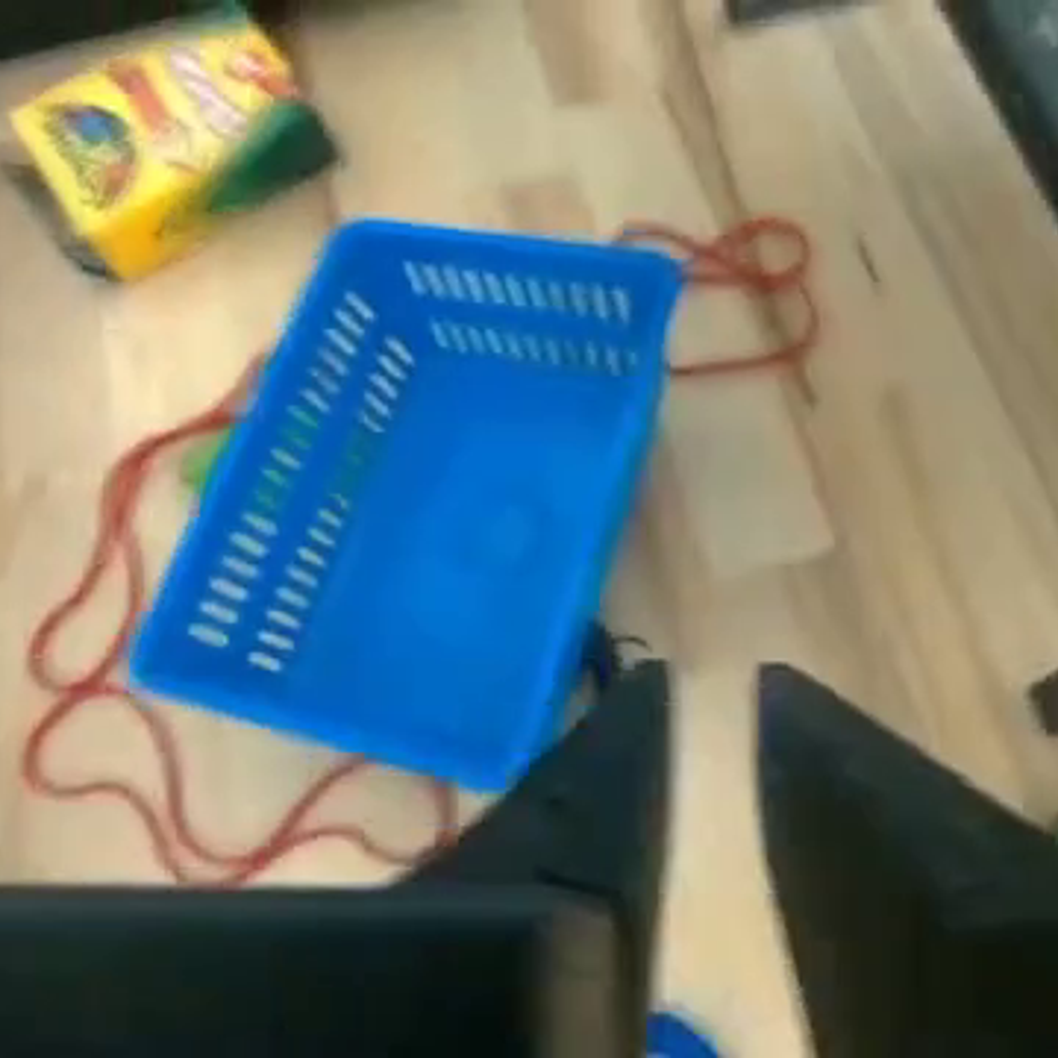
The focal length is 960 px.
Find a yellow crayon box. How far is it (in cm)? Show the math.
Location: (166, 142)
Endpoints: (114, 58), (212, 225)
Size in pixels = sqrt((212 - 114)^2 + (225 - 58)^2) = 194 px
Actual size: about 7.5 cm
Depth = focal length * actual size / size in pixels = 960 * 7.5 / 194 = 37.1 cm
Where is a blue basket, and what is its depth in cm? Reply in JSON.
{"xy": [374, 606], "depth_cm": 30.5}
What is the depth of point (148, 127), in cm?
34.6
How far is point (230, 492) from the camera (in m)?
0.264
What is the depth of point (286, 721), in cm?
24.3
